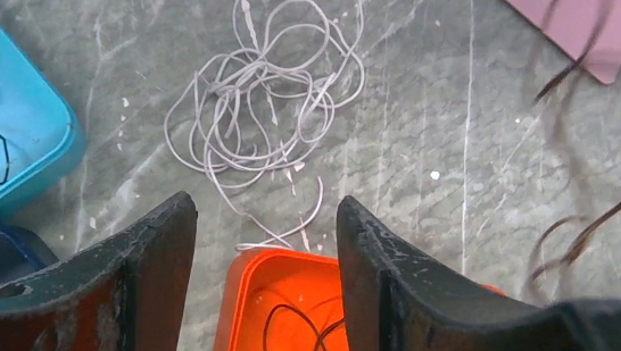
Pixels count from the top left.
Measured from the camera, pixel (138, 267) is 0.09 metres away.
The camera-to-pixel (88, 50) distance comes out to 0.32 metres.
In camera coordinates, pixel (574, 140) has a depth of 0.45 metres.
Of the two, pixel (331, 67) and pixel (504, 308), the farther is pixel (331, 67).
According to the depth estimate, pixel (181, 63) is 0.34 metres from the camera.
